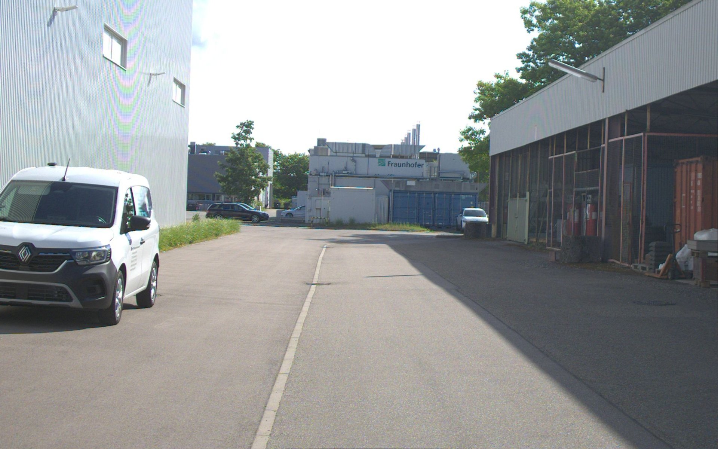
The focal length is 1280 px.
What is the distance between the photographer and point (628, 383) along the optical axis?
10.9 m

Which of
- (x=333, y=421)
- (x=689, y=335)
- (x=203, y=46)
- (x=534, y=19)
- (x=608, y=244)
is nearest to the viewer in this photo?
(x=333, y=421)

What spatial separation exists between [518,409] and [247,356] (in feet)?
12.5

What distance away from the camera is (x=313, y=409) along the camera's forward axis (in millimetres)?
9600

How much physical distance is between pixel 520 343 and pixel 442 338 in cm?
98

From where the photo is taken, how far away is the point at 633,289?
2397cm

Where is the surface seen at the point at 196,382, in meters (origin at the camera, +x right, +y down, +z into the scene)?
(-1.34, 1.35, 10.69)

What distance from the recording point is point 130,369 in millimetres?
11268

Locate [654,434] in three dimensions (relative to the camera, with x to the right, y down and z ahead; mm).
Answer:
(1996, 1425, 8587)

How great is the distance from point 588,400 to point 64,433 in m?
4.07

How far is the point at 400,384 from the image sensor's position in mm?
10994

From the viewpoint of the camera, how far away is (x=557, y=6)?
230 feet

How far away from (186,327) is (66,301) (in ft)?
5.44

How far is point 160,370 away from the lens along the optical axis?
441 inches

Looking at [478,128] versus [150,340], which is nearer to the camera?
[150,340]

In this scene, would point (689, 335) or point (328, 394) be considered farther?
point (689, 335)

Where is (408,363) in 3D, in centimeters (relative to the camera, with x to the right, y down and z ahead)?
(50, 137, 1236)

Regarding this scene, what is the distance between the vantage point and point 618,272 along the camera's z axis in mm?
29146

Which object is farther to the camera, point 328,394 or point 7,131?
point 7,131

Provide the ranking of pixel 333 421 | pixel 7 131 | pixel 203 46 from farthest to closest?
pixel 203 46 → pixel 7 131 → pixel 333 421

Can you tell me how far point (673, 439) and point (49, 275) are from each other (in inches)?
298

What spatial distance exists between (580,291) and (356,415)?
1377 centimetres

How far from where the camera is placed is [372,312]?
18238 millimetres
